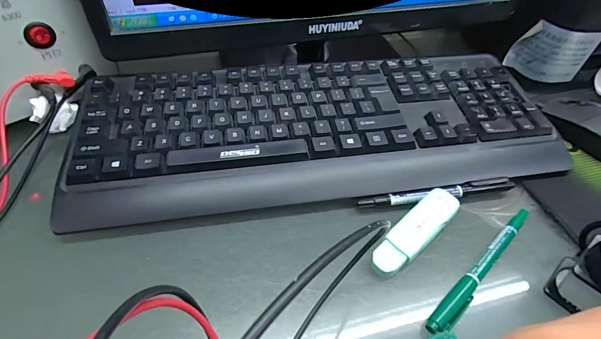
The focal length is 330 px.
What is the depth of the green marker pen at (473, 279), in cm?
24.1
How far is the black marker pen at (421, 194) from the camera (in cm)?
28.1
